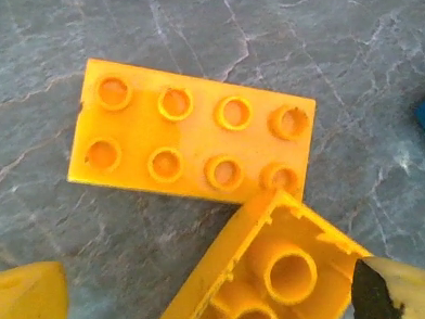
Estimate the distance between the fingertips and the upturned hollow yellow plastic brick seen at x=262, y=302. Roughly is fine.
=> 20 mm
